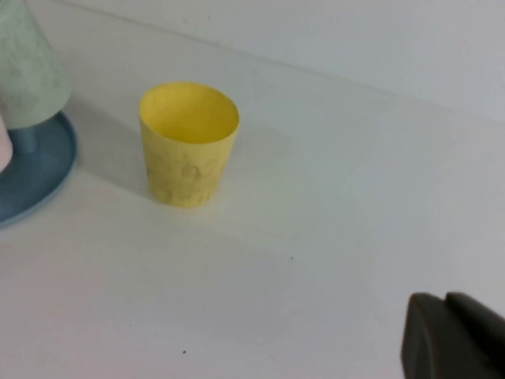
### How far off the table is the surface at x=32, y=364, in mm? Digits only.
0

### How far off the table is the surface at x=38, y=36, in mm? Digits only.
115

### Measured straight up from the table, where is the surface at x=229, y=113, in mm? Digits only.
76

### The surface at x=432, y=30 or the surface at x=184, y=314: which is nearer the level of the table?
surface at x=184, y=314

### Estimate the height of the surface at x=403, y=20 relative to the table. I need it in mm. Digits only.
86

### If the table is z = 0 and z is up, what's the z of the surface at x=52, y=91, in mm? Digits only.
74

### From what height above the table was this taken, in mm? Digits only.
310

